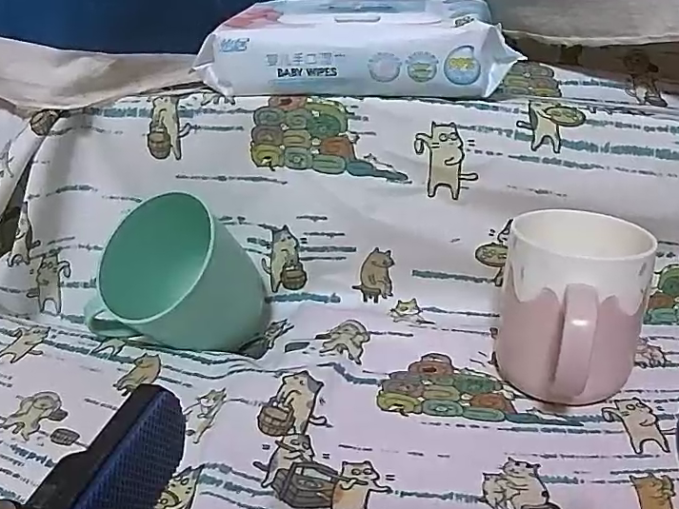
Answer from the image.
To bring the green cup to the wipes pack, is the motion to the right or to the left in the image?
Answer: right
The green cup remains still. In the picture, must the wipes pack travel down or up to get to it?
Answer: down
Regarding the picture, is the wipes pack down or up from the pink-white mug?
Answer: up
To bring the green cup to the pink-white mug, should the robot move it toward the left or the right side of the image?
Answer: right
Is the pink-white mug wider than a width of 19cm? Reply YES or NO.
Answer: NO
